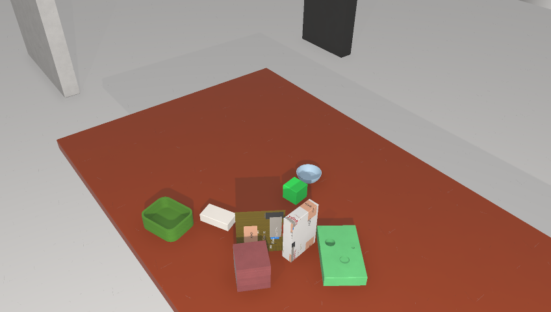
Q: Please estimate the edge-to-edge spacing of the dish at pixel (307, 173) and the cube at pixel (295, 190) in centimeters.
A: 2.1 centimeters
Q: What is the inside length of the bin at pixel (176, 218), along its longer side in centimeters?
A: 7.5 centimeters
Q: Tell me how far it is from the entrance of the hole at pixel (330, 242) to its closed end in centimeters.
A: 1.5 centimeters
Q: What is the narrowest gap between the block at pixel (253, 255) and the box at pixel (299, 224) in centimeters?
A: 3.3 centimeters
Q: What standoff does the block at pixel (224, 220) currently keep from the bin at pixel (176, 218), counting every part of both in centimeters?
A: 1.4 centimeters
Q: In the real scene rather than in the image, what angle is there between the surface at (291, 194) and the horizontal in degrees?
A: 90 degrees
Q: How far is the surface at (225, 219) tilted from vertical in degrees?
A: 89 degrees
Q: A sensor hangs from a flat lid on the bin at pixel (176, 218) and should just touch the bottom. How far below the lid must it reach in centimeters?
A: 2.6 centimeters
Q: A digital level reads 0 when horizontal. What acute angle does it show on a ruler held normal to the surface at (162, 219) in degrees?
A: 90 degrees
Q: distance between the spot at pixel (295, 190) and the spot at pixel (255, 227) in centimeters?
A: 15.3 centimeters
